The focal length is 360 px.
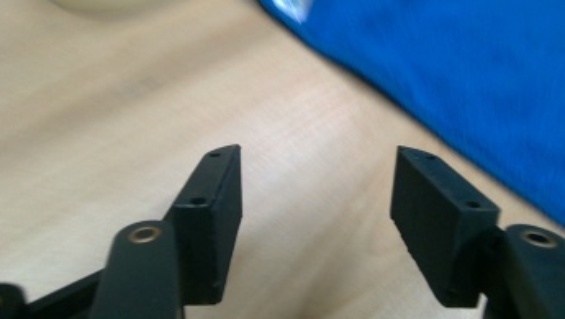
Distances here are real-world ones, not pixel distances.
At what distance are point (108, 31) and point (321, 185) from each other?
14.1cm

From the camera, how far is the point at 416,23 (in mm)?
203

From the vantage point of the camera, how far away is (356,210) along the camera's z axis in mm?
153

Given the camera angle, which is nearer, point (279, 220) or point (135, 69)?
point (279, 220)

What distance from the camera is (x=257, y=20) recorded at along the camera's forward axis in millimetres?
209

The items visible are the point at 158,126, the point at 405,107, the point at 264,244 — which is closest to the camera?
the point at 264,244

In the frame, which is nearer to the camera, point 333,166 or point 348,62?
point 333,166

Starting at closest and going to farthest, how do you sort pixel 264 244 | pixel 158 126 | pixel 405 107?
pixel 264 244 → pixel 158 126 → pixel 405 107

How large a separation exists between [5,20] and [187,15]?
3.71 inches

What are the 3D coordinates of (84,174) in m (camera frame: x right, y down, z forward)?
(-0.082, 0.006, 0.147)

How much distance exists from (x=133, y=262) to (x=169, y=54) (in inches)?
5.91

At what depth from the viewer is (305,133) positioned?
0.171 m

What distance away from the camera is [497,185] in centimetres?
17.3

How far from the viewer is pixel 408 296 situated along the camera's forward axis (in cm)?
13.8

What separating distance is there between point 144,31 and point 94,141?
0.241 ft

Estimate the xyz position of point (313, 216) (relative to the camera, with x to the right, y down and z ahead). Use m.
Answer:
(0.013, 0.024, 0.150)

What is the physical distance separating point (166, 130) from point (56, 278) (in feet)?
0.237

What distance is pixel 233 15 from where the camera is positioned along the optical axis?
20.9 cm

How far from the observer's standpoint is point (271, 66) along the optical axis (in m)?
0.190

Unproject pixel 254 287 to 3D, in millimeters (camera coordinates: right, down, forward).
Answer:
(-10, 48, 134)

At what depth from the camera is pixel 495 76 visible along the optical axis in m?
0.194

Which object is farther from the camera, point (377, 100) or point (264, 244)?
point (377, 100)

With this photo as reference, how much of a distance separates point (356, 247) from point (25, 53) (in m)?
0.185
